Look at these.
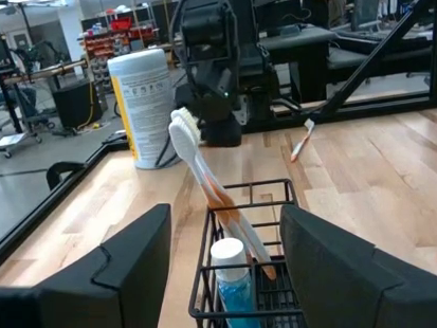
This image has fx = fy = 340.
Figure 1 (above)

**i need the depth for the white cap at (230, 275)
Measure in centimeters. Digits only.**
23.6

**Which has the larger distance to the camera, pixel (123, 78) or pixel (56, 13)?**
pixel (56, 13)

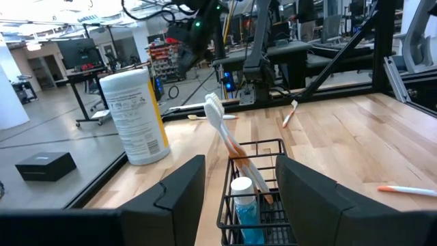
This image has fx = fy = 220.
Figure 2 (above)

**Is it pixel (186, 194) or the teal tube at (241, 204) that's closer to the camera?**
pixel (186, 194)

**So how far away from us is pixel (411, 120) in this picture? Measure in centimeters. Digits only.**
47.2

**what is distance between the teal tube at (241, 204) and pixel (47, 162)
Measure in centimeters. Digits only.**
268.3

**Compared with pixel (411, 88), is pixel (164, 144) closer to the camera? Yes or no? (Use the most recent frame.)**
Yes

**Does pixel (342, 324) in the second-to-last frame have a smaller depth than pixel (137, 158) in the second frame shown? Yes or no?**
Yes

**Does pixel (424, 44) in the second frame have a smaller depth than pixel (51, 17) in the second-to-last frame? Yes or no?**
Yes

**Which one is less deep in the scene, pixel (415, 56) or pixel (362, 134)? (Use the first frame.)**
pixel (362, 134)

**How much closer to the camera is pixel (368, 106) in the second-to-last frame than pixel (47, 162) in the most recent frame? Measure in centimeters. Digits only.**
151.9

